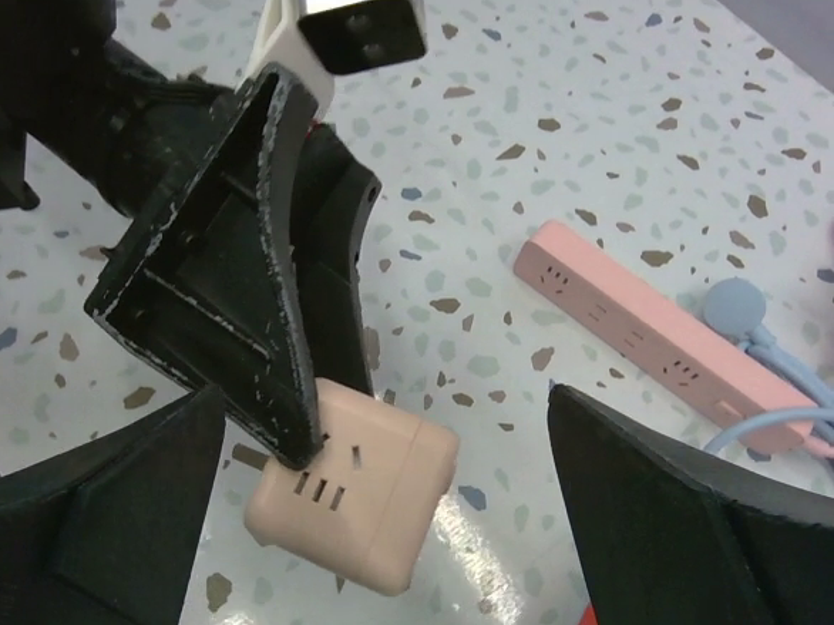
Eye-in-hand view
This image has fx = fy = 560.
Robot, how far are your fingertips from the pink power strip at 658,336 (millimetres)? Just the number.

255

